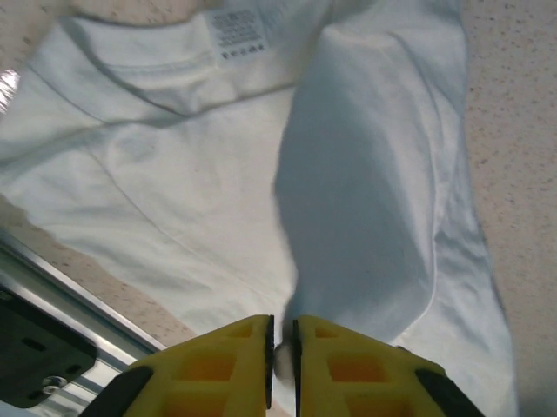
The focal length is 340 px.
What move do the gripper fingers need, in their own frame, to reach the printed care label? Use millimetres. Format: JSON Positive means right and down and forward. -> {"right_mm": -26, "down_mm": -76, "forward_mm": 138}
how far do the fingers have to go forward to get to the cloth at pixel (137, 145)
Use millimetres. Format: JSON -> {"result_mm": 122}
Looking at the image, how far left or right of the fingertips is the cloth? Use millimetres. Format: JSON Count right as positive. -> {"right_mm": -85}
